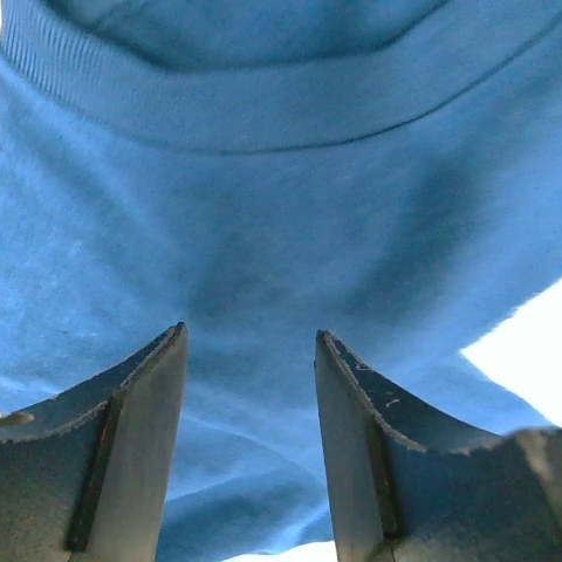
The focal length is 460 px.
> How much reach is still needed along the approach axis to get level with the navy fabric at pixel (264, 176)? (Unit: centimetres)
2.8 centimetres
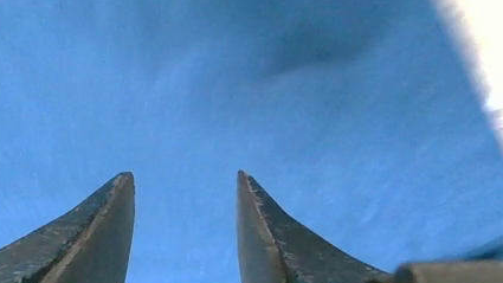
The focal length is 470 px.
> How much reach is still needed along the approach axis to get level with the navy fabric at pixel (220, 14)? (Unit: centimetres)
5.5 centimetres
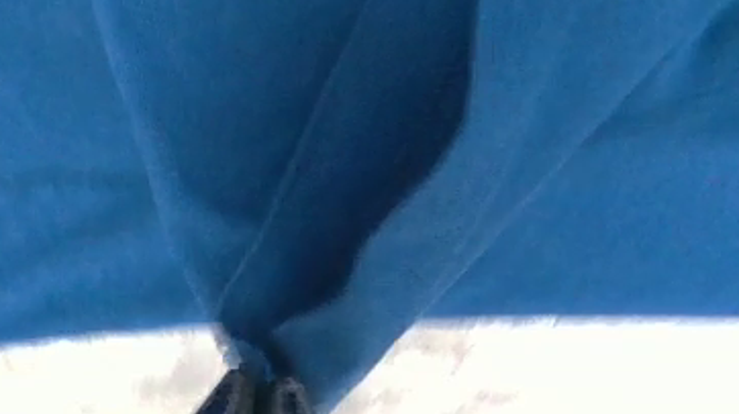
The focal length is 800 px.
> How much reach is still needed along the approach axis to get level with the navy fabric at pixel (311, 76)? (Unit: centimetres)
7.2 centimetres
